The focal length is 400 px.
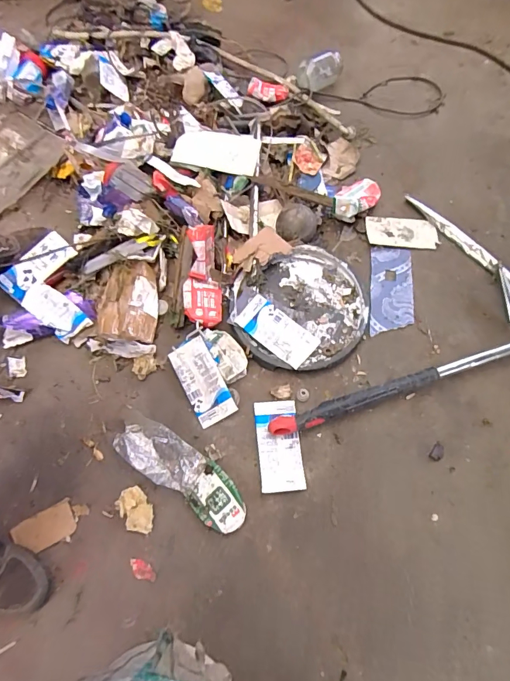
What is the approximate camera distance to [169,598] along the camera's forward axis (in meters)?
0.673

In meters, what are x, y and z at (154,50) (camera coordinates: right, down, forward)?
(-0.286, -0.821, 1.130)

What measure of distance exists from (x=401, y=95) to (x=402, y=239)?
19.24 inches

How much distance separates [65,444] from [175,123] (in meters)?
0.795

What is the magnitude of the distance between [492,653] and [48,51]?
173.2cm

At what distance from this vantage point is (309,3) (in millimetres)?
1294

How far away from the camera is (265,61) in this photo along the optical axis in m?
1.175

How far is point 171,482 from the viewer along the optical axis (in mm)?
740

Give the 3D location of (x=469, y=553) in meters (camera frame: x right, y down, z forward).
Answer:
(0.376, 0.373, 0.694)

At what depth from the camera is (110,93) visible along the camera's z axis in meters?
1.089

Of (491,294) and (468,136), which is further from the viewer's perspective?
(468,136)

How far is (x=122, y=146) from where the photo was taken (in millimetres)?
956

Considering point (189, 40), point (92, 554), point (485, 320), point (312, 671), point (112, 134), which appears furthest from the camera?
point (189, 40)

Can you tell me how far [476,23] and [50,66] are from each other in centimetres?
126.4

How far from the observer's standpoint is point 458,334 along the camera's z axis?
2.750 feet

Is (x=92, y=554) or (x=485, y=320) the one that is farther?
(x=485, y=320)

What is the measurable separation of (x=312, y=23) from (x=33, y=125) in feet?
2.955

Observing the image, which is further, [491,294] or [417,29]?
[417,29]

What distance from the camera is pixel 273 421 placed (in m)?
0.755

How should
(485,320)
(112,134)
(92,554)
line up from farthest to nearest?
(112,134) → (485,320) → (92,554)

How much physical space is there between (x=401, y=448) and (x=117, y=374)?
587 millimetres

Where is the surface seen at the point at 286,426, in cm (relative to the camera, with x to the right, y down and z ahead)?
(6.0, 16.2, 74.9)

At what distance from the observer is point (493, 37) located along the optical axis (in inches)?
46.57
